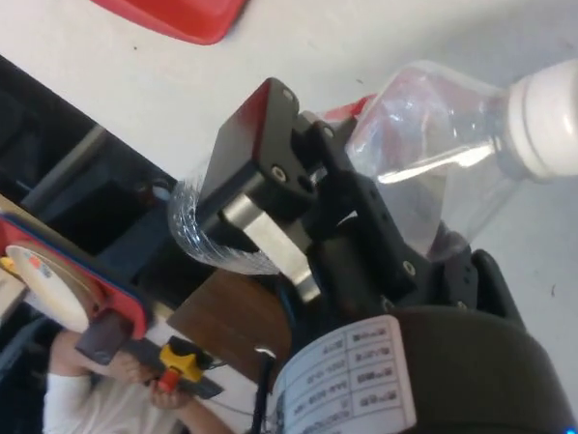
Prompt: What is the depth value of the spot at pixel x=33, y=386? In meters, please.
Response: About 1.7 m

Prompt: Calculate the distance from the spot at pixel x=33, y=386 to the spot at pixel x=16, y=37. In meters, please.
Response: About 1.4 m

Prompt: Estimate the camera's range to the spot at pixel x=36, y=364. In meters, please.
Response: About 1.7 m

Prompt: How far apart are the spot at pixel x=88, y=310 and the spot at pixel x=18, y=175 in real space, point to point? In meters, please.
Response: About 0.6 m

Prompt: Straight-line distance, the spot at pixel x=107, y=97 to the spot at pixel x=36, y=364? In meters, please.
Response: About 1.4 m

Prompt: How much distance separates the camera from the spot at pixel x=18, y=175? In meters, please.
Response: About 1.7 m

